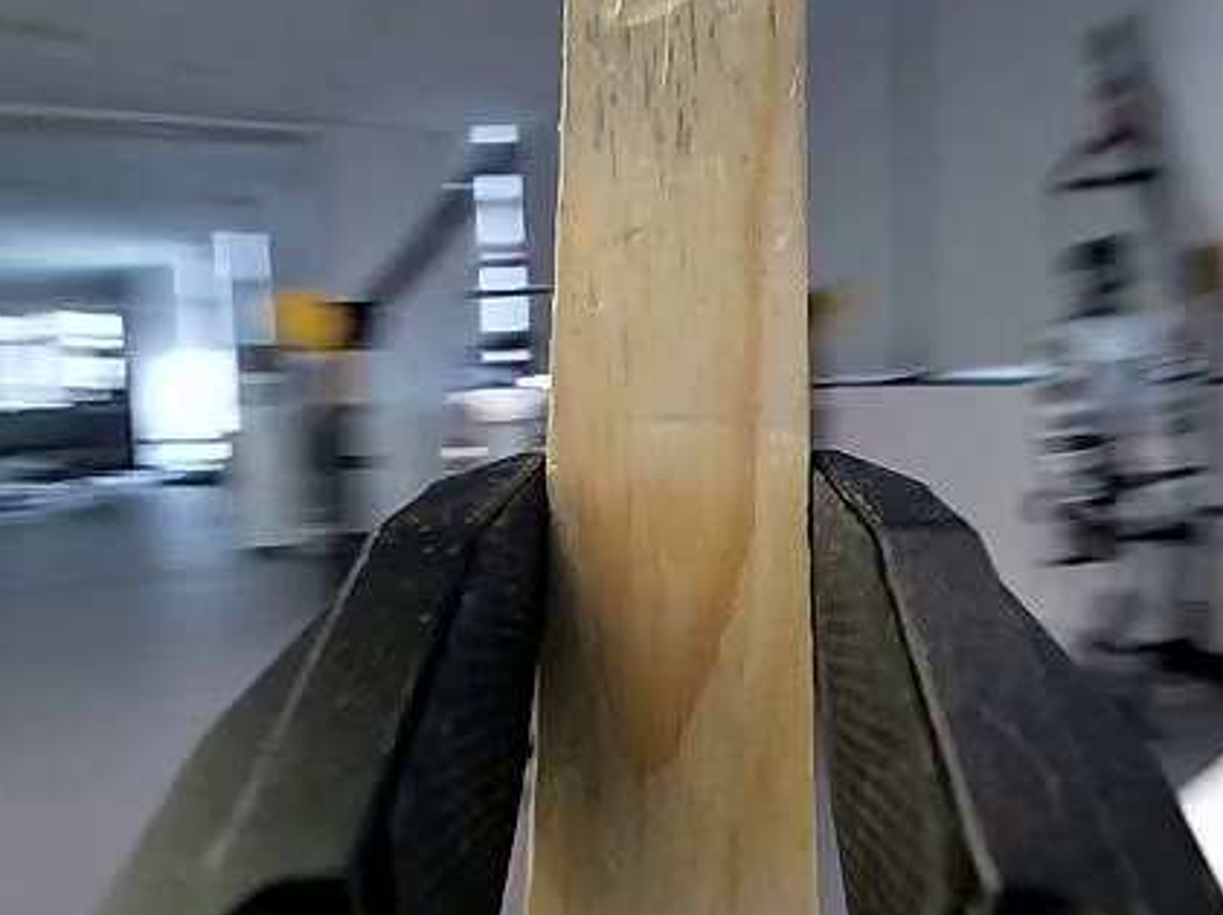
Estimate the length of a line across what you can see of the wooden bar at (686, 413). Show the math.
True size ≈ 2.7 cm
Opposite edges: (553, 413), (806, 413)
Apparent size = 806 - 553 = 253 px
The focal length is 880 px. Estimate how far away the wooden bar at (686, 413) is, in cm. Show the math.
Distance = focal length × true size / apparent size = 880 × 2.7 / 253 = 9.4 cm
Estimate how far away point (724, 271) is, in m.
0.098
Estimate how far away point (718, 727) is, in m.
0.088
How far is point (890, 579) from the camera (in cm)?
7.0
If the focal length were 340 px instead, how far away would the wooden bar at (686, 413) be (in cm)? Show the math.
Distance = focal length × true size / apparent size = 340 × 2.7 / 253 = 3.6 cm
